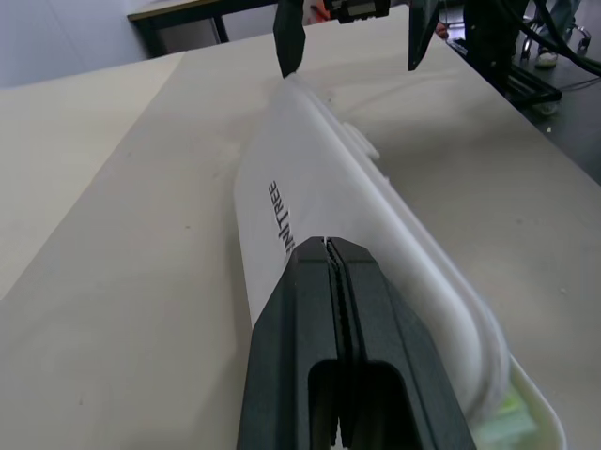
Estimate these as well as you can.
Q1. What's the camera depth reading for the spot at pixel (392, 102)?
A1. 0.330 metres

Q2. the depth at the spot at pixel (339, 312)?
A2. 0.067 metres

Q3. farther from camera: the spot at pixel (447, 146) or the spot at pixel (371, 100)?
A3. the spot at pixel (371, 100)

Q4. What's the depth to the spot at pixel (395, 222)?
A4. 0.102 metres

